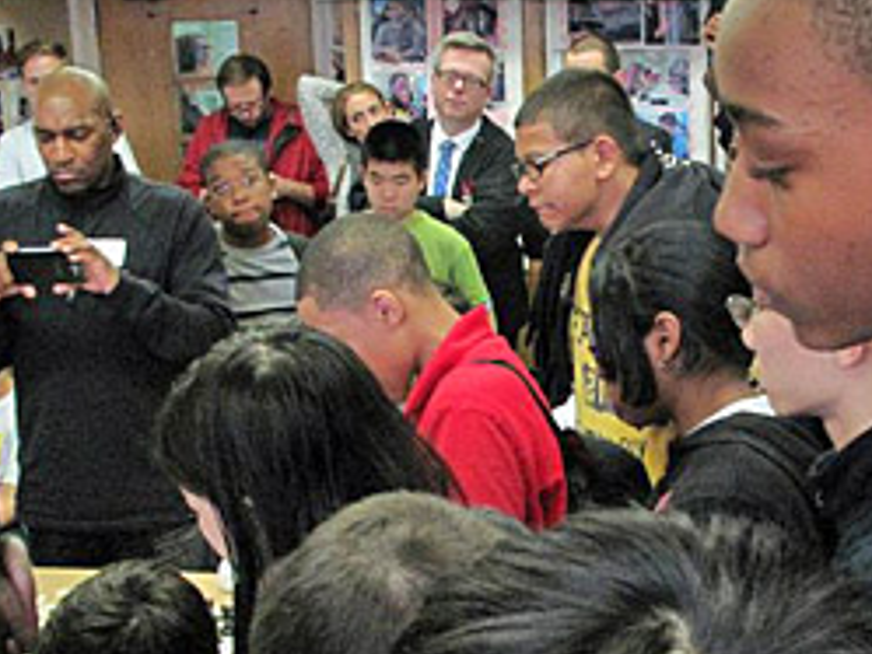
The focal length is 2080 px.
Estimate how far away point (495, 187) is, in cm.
502.3
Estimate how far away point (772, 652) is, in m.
1.88
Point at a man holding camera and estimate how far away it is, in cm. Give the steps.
Location: (92, 330)
Endpoints: (75, 68), (106, 561)
Size in pixels = √((106 - 75)² + (561 - 68)²) = 494 px
Actual size ≈ 91.4 cm
Depth = focal length · actual size / size in pixels = 2080 · 91.4 / 494 = 384.8 cm
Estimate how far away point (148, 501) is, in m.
3.87
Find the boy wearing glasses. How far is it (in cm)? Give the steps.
Location: (579, 218)
Endpoints: (593, 71), (600, 438)
Size in pixels = √((600 - 593)² + (438 - 71)²) = 367 px
Actual size ≈ 68.0 cm
Depth = focal length · actual size / size in pixels = 2080 · 68.0 / 367 = 385.4 cm
